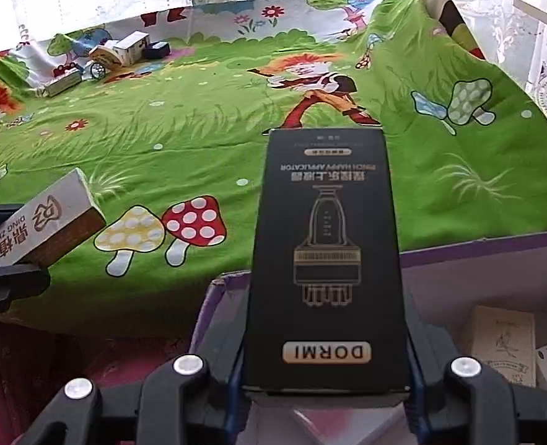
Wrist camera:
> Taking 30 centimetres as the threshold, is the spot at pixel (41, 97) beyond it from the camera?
Yep
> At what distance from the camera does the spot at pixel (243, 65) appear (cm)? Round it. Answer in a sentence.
The depth is 55 centimetres.
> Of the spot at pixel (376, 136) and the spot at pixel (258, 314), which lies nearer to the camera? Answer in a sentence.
The spot at pixel (258, 314) is nearer.
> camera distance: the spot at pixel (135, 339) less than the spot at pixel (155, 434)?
Nope
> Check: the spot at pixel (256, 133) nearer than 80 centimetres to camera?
Yep
